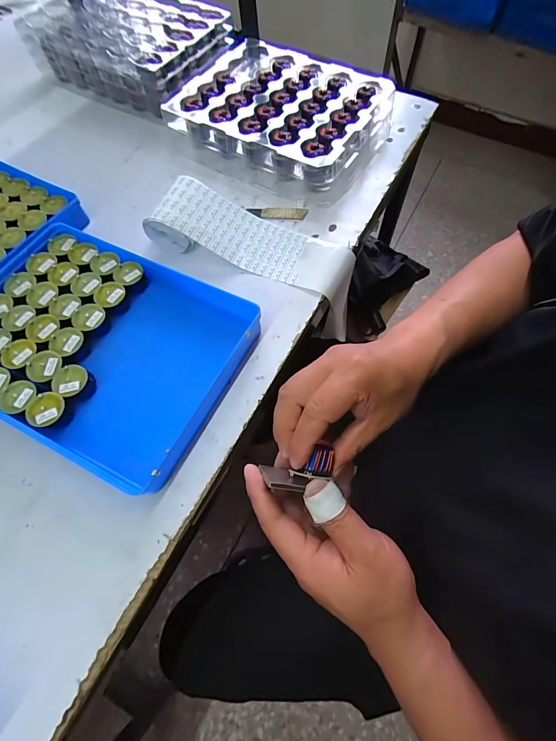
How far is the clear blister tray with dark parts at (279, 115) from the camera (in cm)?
56.2
